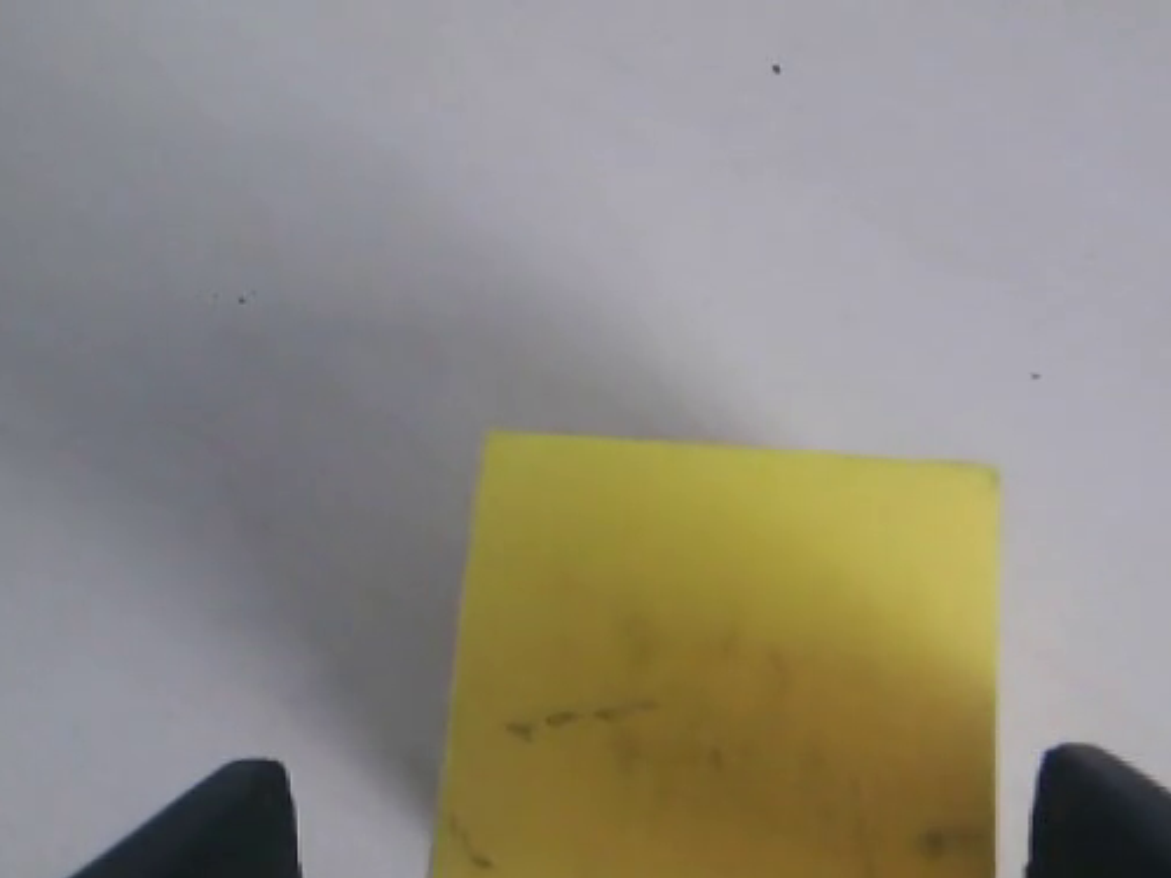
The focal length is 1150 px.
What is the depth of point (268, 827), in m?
0.111
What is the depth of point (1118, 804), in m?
0.102
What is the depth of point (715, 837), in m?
0.123
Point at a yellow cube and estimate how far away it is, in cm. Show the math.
Location: (717, 790)
Edges: (453, 701), (993, 746)
Apparent size = √((993 − 453)² + (746 − 701)²) = 542 px
Physical size ≈ 5.9 cm
Distance = focal length × physical size ÷ apparent size = 1150 × 5.9 ÷ 542 = 12.5 cm
